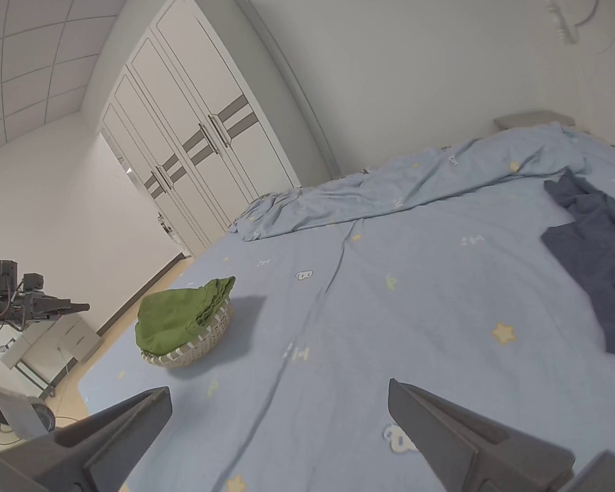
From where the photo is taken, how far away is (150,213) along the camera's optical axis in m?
3.161

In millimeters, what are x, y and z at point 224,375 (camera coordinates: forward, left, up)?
(412, 165, -260)

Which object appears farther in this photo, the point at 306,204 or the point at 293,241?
the point at 306,204

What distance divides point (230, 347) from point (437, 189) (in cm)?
71.1

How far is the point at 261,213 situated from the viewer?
119.6 centimetres

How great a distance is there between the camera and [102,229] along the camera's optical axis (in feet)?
8.323

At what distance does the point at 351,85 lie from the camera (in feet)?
4.759

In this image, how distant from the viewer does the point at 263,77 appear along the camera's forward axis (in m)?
1.325

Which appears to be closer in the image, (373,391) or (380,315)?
(373,391)

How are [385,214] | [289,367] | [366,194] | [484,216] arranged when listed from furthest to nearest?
[366,194] → [385,214] → [484,216] → [289,367]

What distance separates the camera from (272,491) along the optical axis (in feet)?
0.649

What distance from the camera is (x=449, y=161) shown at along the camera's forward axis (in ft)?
2.281

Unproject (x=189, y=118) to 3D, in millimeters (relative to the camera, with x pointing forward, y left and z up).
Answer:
(1416, 787, 910)

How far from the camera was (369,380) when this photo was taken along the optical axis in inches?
11.90

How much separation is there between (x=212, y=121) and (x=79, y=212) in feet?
8.563

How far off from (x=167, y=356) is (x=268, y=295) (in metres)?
0.294

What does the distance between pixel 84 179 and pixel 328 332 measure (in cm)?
383.9

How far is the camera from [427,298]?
388mm

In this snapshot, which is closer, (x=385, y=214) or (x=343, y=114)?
(x=385, y=214)

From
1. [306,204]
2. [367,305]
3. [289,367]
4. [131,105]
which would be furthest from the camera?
[131,105]

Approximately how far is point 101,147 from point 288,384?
414.5 centimetres

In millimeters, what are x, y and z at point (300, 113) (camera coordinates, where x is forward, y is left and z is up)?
(1636, 34, 972)

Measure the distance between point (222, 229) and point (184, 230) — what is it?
1.833ft
